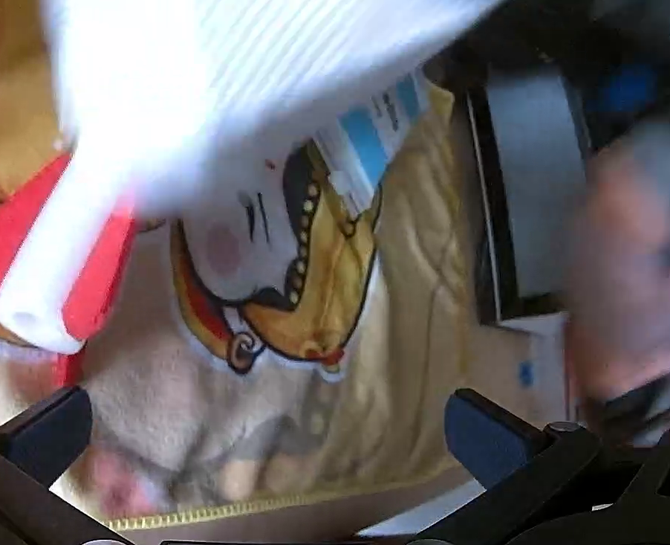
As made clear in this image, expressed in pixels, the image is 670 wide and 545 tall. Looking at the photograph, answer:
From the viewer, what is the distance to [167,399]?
0.629 feet

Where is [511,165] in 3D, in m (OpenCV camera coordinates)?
(0.168, -0.099, 0.501)

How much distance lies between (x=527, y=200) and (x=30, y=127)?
0.432 meters

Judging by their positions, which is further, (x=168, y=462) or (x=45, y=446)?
(x=168, y=462)

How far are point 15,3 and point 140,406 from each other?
14.9cm

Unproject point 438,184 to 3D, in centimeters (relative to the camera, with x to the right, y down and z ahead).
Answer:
(8.5, -7.1, 44.6)

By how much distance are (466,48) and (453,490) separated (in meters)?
0.324

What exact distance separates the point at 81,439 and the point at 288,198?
175mm

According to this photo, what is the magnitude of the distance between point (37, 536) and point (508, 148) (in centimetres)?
51.5

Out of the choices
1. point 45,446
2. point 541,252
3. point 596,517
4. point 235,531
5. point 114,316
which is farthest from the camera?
point 541,252

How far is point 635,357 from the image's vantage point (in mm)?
160

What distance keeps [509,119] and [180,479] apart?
0.452 m

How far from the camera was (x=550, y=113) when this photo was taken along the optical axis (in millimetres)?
489

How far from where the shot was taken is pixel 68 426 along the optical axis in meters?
0.112

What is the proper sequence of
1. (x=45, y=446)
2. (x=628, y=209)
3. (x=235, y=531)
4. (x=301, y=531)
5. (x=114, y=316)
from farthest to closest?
(x=301, y=531) > (x=235, y=531) > (x=114, y=316) > (x=628, y=209) > (x=45, y=446)

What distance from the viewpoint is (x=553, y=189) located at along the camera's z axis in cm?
47.7

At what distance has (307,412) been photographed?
26.1cm

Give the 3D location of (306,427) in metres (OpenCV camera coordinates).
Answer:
(-0.013, 0.073, 0.257)

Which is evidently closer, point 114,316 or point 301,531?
point 114,316

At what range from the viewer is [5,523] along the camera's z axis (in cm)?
6.3

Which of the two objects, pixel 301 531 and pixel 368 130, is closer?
pixel 301 531

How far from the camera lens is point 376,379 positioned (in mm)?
317

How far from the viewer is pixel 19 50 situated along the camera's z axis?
0.504ft
